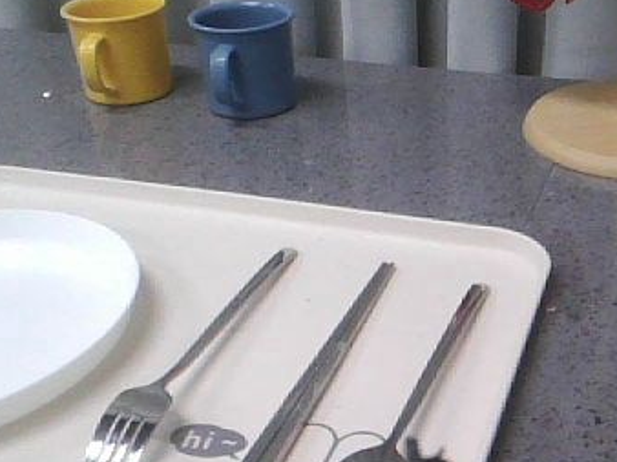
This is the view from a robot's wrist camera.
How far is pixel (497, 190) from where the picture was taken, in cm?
I'd estimate 54.3cm.

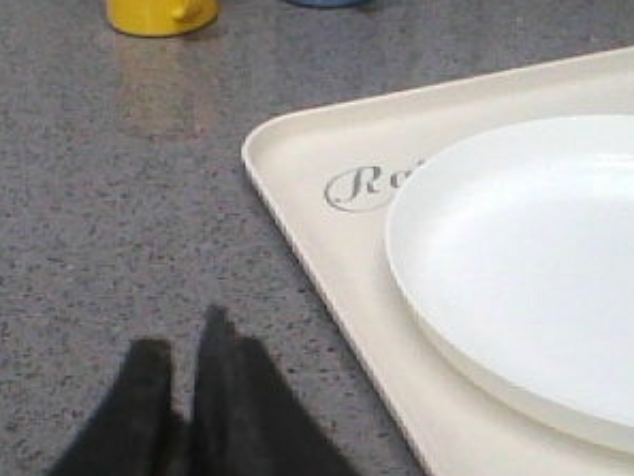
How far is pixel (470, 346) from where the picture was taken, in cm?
I'd estimate 36.2cm.

